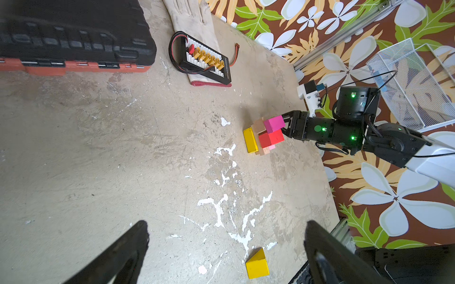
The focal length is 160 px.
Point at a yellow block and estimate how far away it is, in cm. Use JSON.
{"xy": [256, 264], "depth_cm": 31.3}
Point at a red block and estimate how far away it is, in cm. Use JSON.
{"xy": [269, 139], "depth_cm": 36.3}
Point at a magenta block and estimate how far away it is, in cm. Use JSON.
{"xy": [274, 123], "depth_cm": 36.2}
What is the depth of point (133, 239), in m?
0.079
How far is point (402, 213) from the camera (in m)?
0.580
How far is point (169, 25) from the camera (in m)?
0.359
